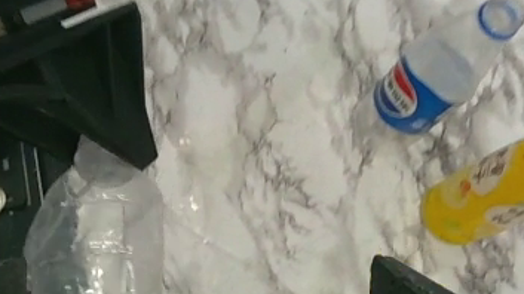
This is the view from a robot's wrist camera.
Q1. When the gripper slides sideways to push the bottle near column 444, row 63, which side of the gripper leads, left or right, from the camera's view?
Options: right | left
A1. right

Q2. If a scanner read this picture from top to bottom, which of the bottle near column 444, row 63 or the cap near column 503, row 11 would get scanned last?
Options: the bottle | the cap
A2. the bottle

